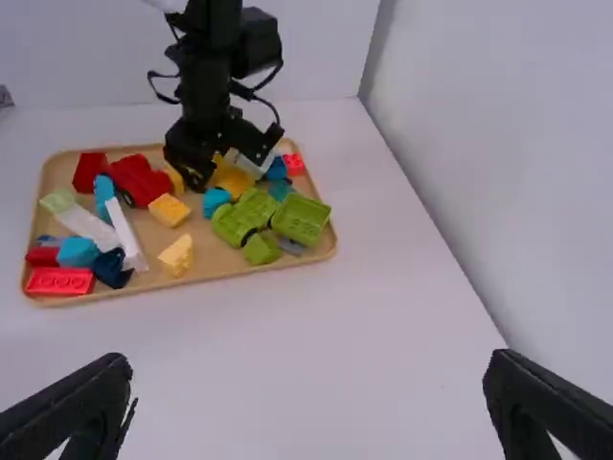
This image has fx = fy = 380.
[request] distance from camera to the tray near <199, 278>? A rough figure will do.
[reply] Depth: 45 cm.
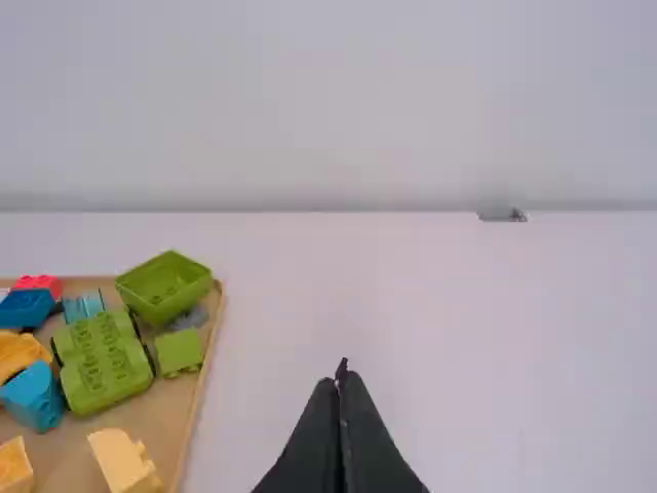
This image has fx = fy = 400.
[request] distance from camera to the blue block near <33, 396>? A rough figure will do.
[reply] Depth: 27 cm.
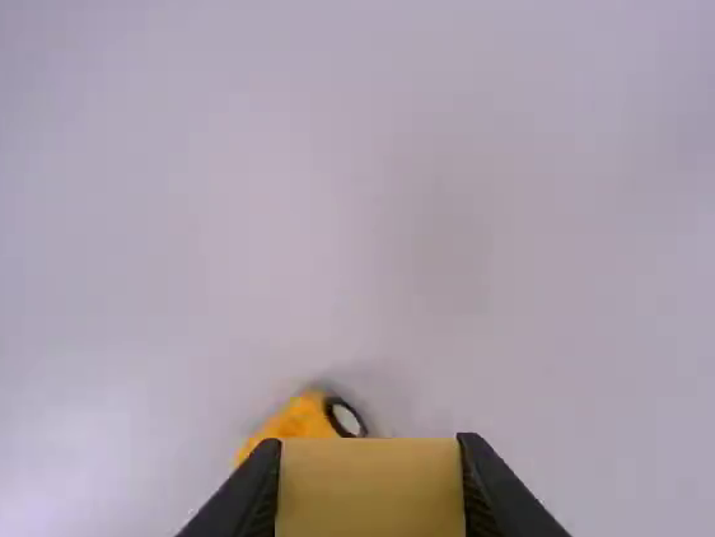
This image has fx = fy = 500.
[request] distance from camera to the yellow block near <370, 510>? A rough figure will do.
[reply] Depth: 8 cm.
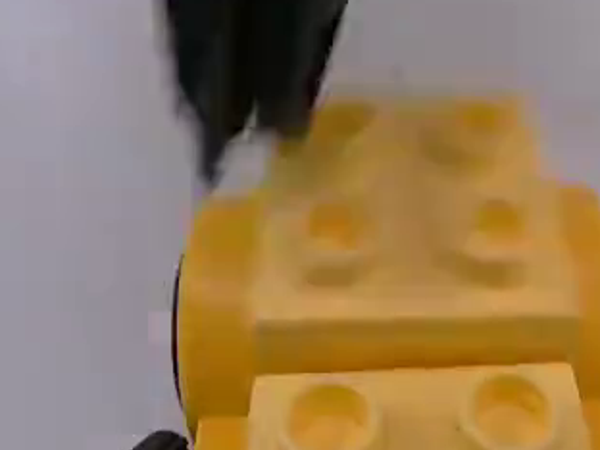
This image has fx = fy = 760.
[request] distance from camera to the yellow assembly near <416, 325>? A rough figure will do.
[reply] Depth: 8 cm.
